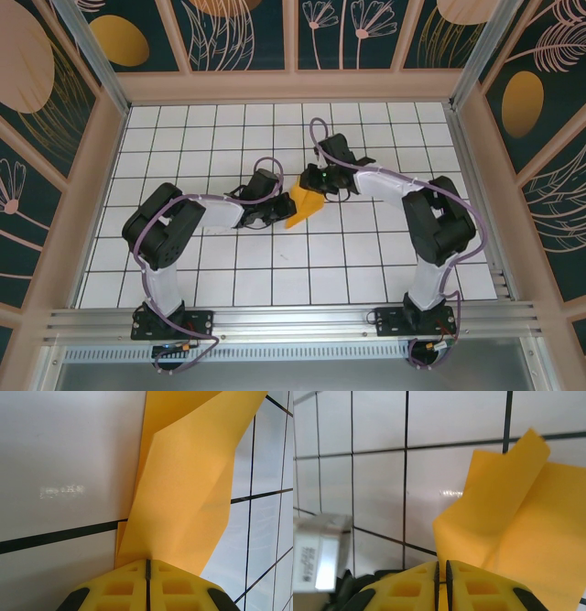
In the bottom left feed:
Prompt: what's the side-to-side gap from the fingers to the paper at (183,491)
Response: 2.0 cm to the right

Prompt: What up/down adjustment of the end effector, in its own frame, centers it on the paper at (183,491)?
Response: 3.1 cm up

Prompt: find the forward offset of the paper at (183,491) from the fingertips along the gripper's pointing direction
Response: ~2.8 cm

